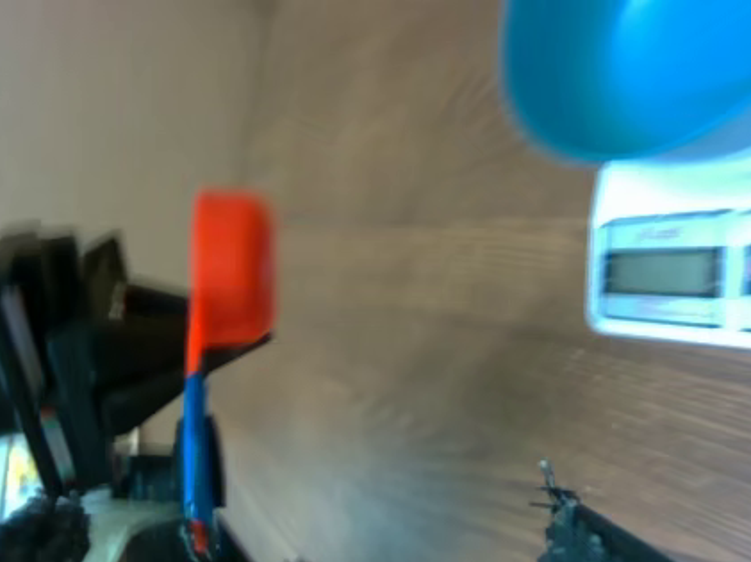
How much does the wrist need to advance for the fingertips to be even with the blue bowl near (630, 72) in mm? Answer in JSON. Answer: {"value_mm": 250}
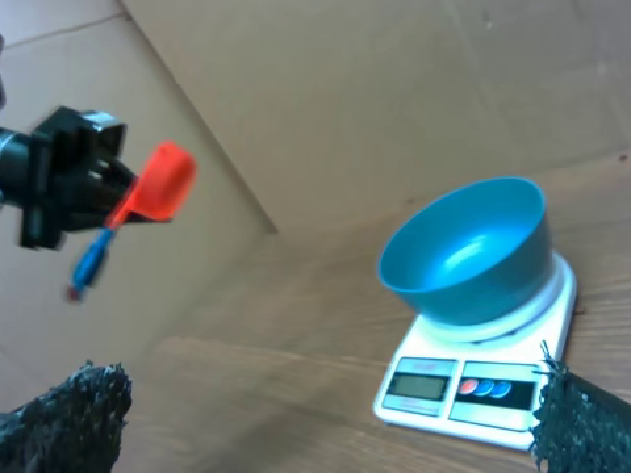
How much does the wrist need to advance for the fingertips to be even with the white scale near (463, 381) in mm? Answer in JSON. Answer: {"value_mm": 206}
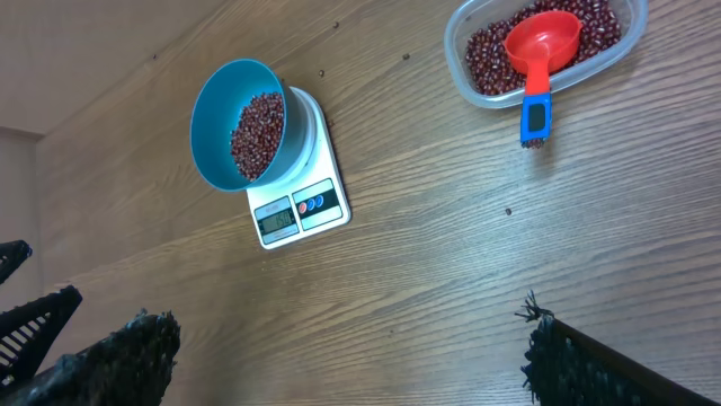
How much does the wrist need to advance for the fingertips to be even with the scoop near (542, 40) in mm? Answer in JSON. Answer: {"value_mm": 319}
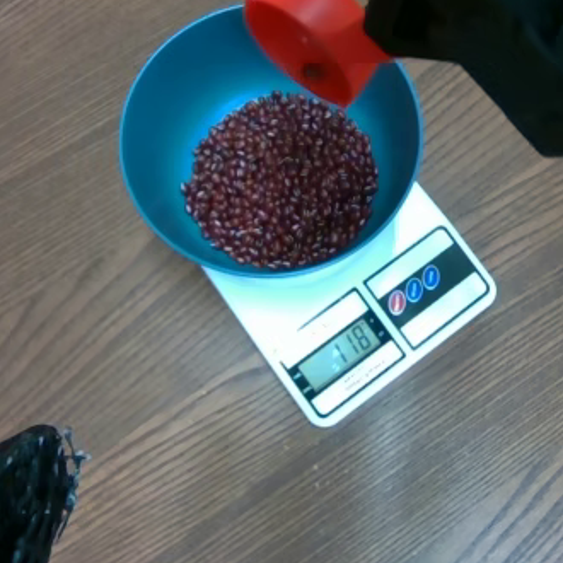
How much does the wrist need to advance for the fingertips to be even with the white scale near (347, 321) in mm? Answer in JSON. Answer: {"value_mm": 236}
